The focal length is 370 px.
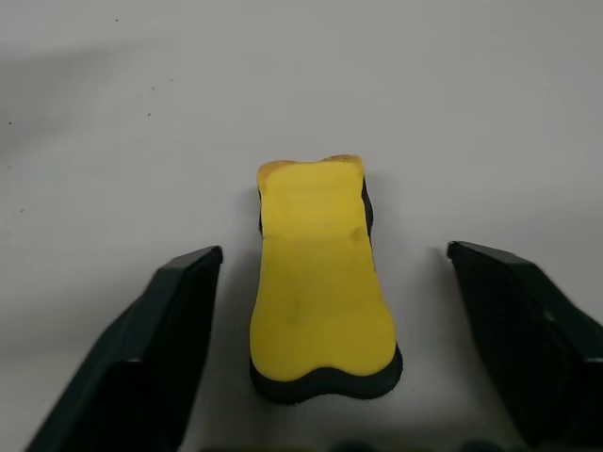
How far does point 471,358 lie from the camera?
0.296 feet

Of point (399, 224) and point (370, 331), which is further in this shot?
point (399, 224)

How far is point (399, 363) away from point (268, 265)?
39 mm

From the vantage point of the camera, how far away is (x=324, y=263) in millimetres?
93

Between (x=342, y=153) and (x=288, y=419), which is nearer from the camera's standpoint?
(x=288, y=419)

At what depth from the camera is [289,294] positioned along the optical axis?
88 mm

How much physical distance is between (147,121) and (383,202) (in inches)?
4.31

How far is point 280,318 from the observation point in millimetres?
86

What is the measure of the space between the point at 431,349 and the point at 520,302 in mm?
30

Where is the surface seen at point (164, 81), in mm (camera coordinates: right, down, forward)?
(-65, -71, 183)

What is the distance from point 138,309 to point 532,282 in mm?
73

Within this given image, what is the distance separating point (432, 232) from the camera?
115 mm

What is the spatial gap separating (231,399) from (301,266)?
3.7cm

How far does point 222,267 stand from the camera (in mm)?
117

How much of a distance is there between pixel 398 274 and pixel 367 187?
0.106ft

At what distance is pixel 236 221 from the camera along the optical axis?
0.13m

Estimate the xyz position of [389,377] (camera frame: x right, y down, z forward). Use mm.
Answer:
(21, 34, 84)

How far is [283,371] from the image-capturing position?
0.280 ft

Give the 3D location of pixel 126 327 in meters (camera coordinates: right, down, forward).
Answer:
(-0.029, 0.017, 0.062)

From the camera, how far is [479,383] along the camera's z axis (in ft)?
0.28
